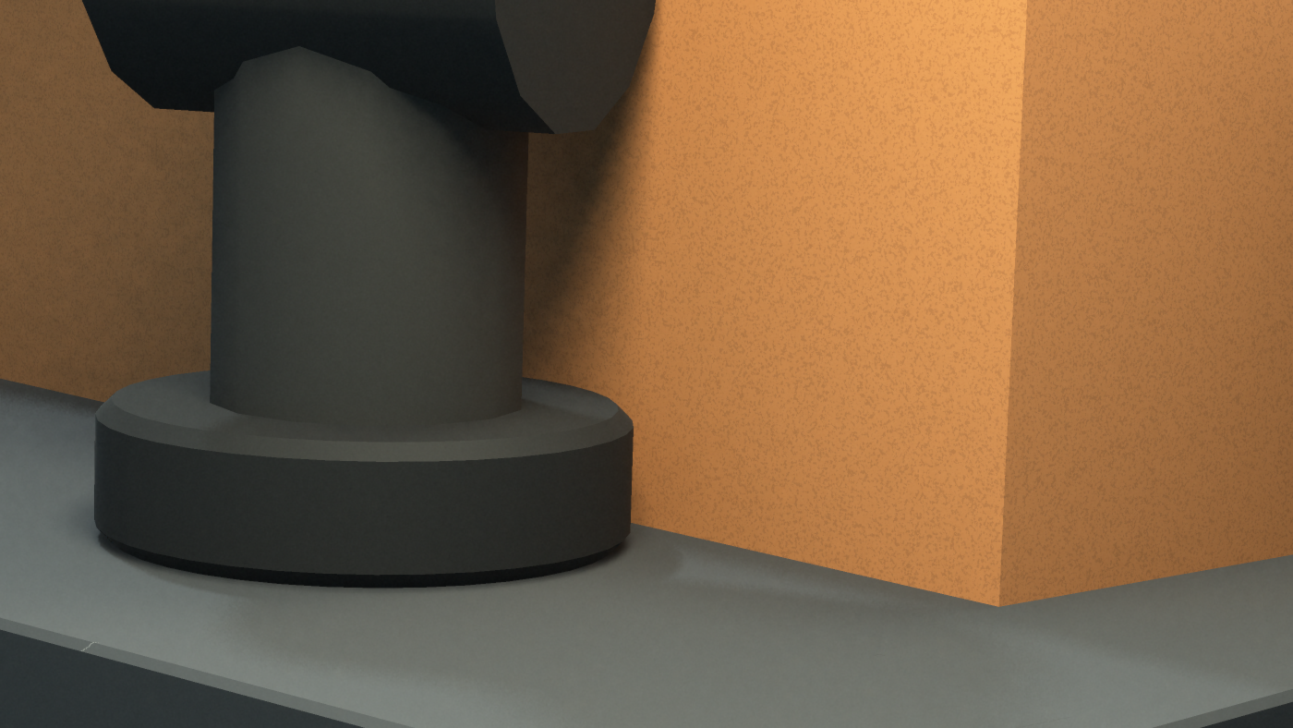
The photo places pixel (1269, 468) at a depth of 90.4 cm.
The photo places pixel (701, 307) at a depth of 90.5 cm.
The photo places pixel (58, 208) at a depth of 111.7 cm.
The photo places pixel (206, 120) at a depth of 105.6 cm.
